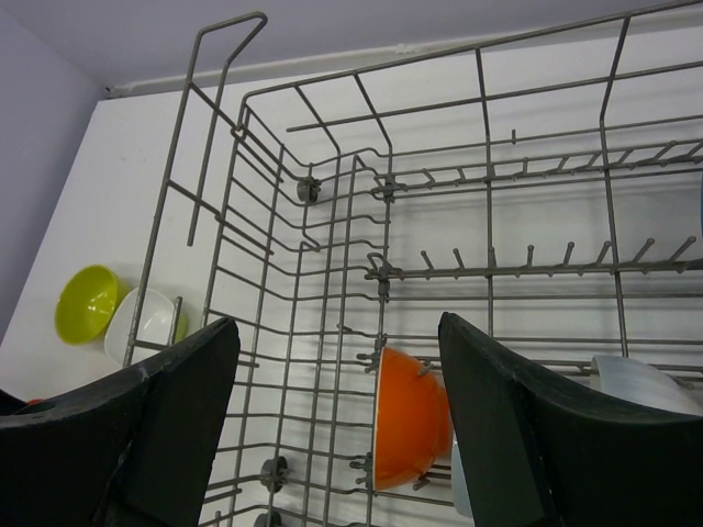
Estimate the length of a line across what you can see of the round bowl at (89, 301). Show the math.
Real size ≈ 11.3 cm
Edge pixels: (65, 342), (107, 268)
Size in the image = √((107 - 65)² + (342 - 268)²) = 85 px
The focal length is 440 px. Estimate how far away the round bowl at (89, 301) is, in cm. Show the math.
Distance = focal length × real size / size in the image = 440 × 11.3 / 85 = 58.5 cm
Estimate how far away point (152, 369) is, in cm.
9.5
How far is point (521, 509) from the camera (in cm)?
7.9
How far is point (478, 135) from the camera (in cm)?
49.8
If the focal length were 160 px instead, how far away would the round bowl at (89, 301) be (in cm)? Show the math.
Distance = focal length × real size / size in the image = 160 × 11.3 / 85 = 21.3 cm
